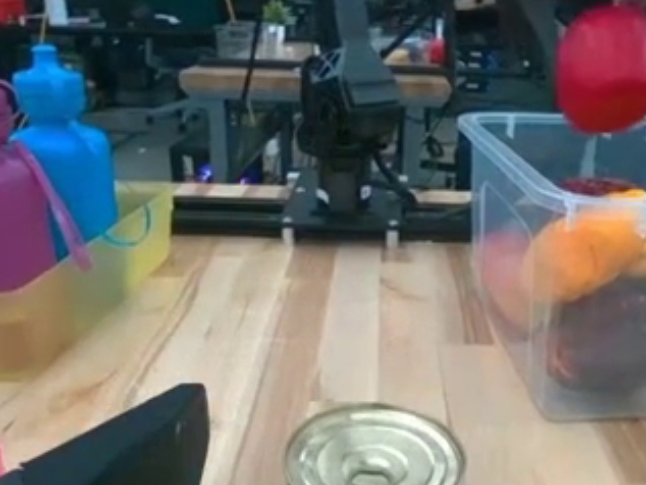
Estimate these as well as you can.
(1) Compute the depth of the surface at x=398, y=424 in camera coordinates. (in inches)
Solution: 13.1 inches
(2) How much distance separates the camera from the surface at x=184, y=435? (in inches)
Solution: 3.7 inches
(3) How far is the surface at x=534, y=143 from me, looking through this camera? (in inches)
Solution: 22.0 inches
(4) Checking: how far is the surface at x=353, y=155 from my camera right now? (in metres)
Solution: 0.687 metres
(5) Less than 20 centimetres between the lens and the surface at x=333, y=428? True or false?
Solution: false
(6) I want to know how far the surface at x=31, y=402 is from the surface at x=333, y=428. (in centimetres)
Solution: 21.9 centimetres
